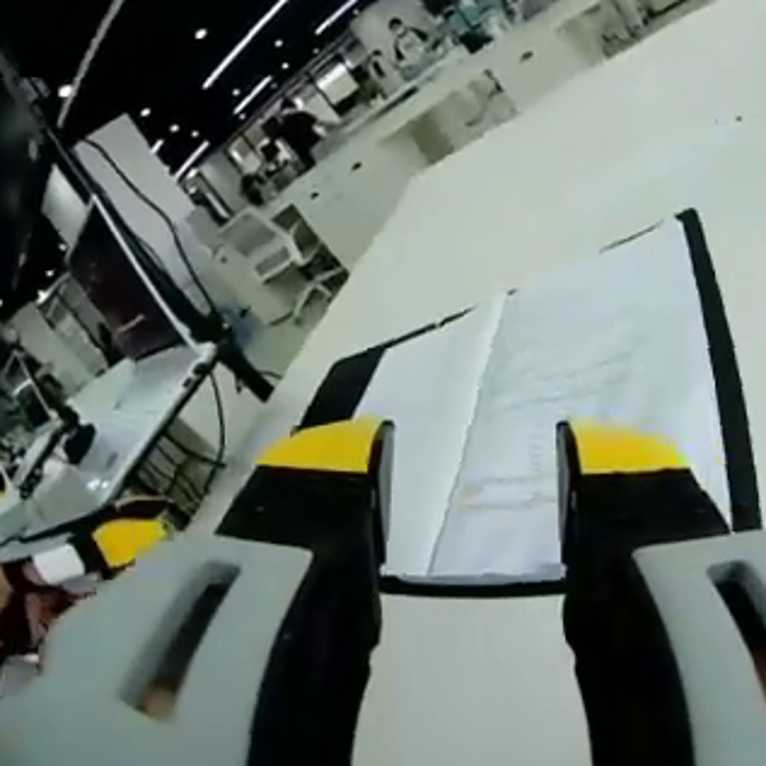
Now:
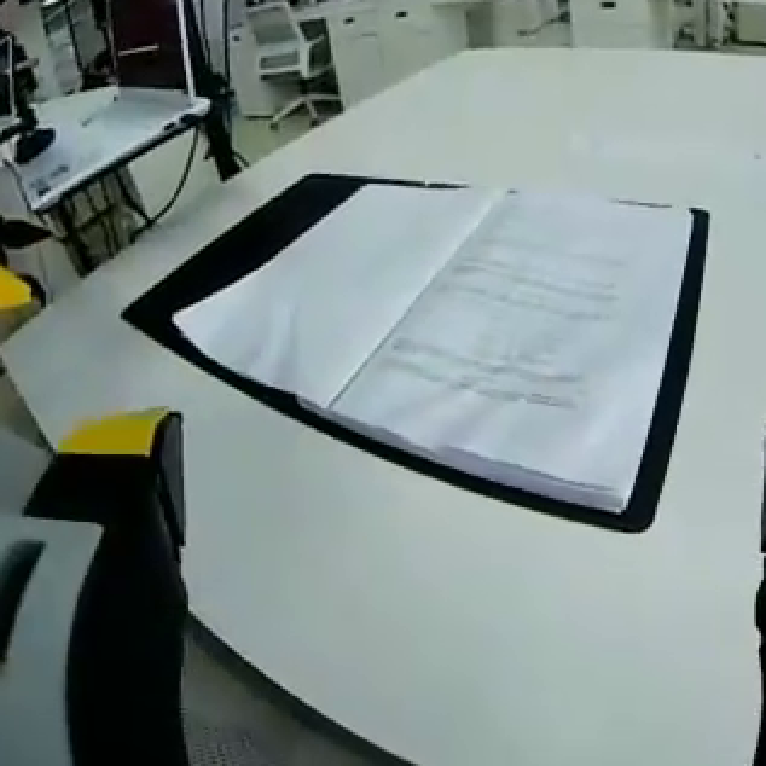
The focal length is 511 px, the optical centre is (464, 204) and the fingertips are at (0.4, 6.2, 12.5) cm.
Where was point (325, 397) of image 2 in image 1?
[421, 566]
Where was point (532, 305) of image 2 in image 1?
[569, 394]
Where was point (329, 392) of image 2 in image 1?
[424, 560]
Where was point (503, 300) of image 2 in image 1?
[542, 403]
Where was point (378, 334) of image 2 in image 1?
[446, 488]
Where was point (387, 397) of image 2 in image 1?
[474, 542]
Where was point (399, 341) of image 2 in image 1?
[466, 486]
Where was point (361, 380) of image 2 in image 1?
[446, 537]
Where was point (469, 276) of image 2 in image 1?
[505, 395]
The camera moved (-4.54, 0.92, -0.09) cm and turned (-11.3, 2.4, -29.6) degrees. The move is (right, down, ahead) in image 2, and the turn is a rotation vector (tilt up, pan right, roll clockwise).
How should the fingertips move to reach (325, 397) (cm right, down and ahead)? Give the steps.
Same point in image 1: (421, 566)
Lens distortion: too large to triangulate
Estimated depth ≈ 29.9 cm
Right of the camera ≈ -8.9 cm
Down from the camera ≈ 12.2 cm
From the fingertips = (right, down, depth) - fingertips = (-8.9, 12.2, 29.9) - (0.4, 6.2, 12.5) = (-9.3, 6.0, 17.4) cm
Between the fingers? no
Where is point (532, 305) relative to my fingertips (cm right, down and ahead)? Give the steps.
Same point in image 1: (569, 394)
Lens distortion: small
With the camera's turn undone = (569, 394) rotated by (11.3, -2.4, 29.6) degrees = (466, 309)
Disparity in x = 466 - 532 = -66 px
Pixels from centre = 466 - 464 = 2 px
Depth = (focal length * move right - pixels from centre * move ahead) / disparity = (511 * (-4.54) - 2 * (-0.09)) / (-66) = (-2319.94 - (-0.18)) / (-66) = -2319.76 / (-66) = 35.1 cm
Right of the camera ≈ 4.8 cm
Down from the camera ≈ 7.1 cm
From the fingertips = (right, down, depth) - fingertips = (4.8, 7.1, 35.1) - (0.4, 6.2, 12.5) = (4.4, 0.9, 22.6) cm
Between the fingers? no
